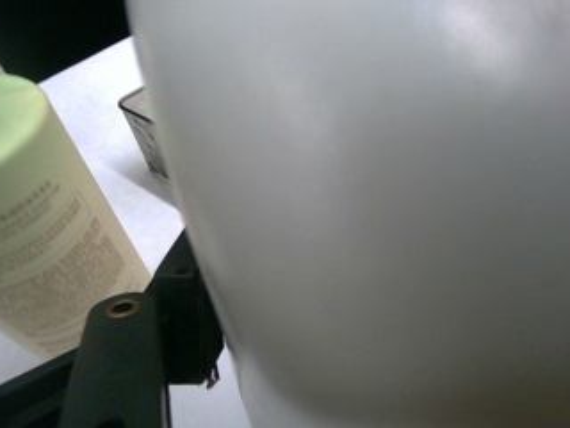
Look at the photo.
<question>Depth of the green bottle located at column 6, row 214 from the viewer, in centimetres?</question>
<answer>Around 14.1cm.</answer>
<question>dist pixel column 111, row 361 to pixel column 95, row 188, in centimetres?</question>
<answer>Approximately 14.4cm.</answer>
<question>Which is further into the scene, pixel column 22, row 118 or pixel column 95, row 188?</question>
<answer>Pixel column 95, row 188 is further.</answer>
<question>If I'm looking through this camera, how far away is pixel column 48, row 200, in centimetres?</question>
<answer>Depth: 15.3cm.</answer>
